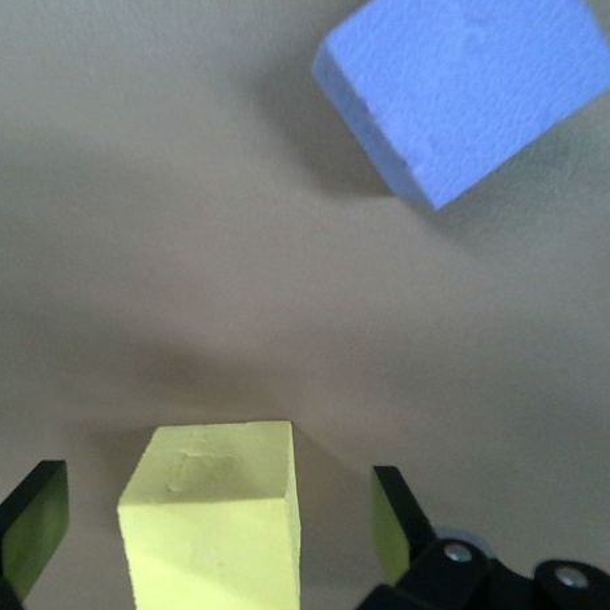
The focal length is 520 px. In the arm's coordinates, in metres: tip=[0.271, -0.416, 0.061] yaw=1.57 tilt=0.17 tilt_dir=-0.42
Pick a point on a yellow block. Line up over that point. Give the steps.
Yellow block: pixel (213, 516)
Going straight down, the gripper lands at: (240, 397)
Error right in the picture ≈ -0.002 m
Error up in the picture ≈ -0.010 m
Picture right, in the arm's axes = (cos(yaw), sin(yaw)) = (cos(1.57), sin(1.57)) = (0.001, 1.000)
Picture up, in the arm's axes = (-sin(yaw), cos(yaw)) = (-1.000, 0.001)
Move = error right × picture right + error up × picture up = -0.002 × (0.001, 1.000) + (-0.010) × (-1.000, 0.001) = (0.010, -0.002) m
New position = tip + move = (0.271, -0.416) + (0.010, -0.002) = (0.281, -0.418) m
Length of the move = √(0.010² + (-0.002)²) = 0.010 m
Lined up before the move (within 0.02 m)? 0.010 < 0.02, so yes
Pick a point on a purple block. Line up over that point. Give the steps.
Purple block: pixel (468, 79)
Going straight down, the gripper lands at: (240, 397)
Error right in the picture ≈ 0.070 m
Error up in the picture ≈ 0.122 m
Picture right, in the arm's axes = (cos(yaw), sin(yaw)) = (cos(1.57), sin(1.57)) = (0.001, 1.000)
Picture up, in the arm's axes = (-sin(yaw), cos(yaw)) = (-1.000, 0.001)
Move = error right × picture right + error up × picture up = 0.070 × (0.001, 1.000) + 0.122 × (-1.000, 0.001) = (-0.122, 0.070) m
New position = tip + move = (0.271, -0.416) + (-0.122, 0.070) = (0.149, -0.346) m
Length of the move = √((-0.122)² + 0.070²) = 0.141 m
Lined up before the move (within 0.02 m)? 0.141 ≥ 0.02, so no
